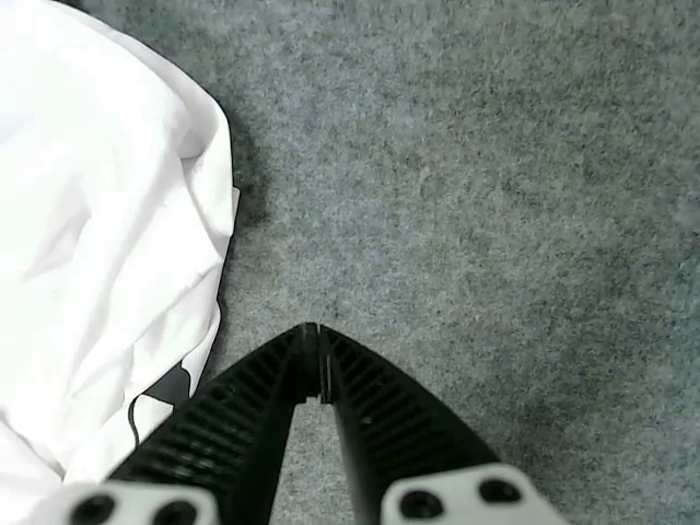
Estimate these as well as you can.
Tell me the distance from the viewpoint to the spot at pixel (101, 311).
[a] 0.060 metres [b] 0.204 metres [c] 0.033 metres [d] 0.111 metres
b
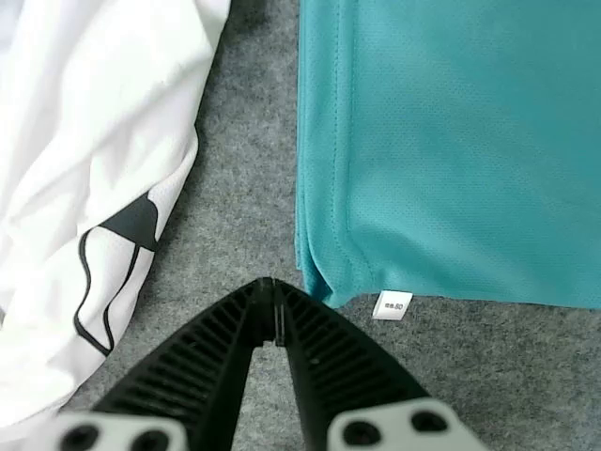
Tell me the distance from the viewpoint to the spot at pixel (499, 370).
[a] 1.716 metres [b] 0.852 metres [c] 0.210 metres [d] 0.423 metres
c
